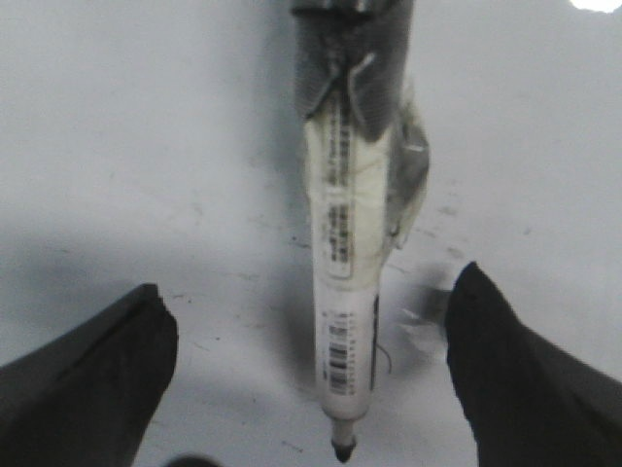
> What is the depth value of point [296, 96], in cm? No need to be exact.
Depth: 7 centimeters.
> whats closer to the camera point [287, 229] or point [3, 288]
That would be point [287, 229].
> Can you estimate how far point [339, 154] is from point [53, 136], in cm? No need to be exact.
It comes to 9 centimeters.
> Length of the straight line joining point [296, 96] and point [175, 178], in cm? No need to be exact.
Around 6 centimeters, point to point.
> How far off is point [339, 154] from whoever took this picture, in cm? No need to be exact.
Its depth is about 8 centimeters.
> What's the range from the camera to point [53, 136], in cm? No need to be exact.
Around 13 centimeters.
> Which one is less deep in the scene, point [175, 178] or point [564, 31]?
Going with point [564, 31].
